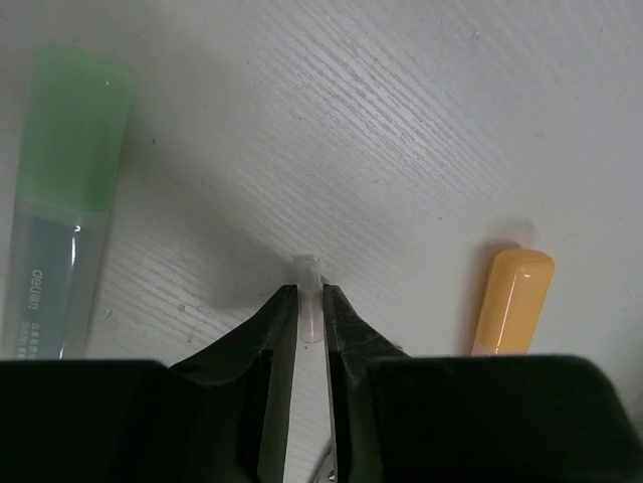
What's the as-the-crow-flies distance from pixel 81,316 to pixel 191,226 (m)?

0.046 m

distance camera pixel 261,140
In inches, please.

5.0 in

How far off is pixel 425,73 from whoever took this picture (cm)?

12.9 cm

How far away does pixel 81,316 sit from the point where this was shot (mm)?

127 mm

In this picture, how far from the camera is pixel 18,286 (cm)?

11.7 cm

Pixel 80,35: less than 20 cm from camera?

Yes

